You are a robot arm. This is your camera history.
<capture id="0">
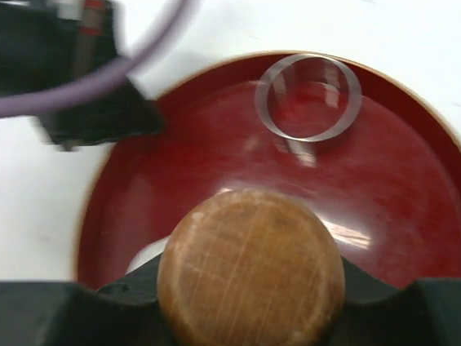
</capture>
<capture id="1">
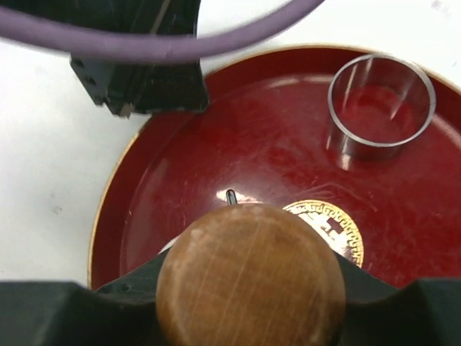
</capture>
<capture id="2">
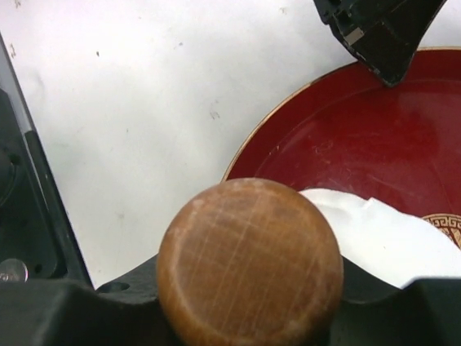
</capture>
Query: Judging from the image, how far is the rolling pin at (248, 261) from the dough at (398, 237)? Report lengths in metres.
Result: approx. 0.18 m
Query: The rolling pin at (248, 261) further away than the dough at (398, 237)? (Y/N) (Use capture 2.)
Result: N
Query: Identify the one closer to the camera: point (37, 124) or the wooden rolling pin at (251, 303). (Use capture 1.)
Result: the wooden rolling pin at (251, 303)
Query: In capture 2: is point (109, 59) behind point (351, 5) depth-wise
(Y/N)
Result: Y
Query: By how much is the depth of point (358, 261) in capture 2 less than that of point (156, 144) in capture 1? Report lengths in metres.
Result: 0.07 m
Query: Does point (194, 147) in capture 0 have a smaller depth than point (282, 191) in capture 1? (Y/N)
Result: N
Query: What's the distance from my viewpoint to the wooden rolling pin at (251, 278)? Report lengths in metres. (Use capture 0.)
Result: approx. 0.07 m
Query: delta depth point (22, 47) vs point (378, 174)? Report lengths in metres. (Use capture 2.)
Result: approx. 0.13 m
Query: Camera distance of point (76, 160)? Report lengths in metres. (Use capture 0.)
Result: approx. 0.34 m
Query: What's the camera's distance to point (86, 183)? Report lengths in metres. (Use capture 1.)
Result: approx. 0.29 m
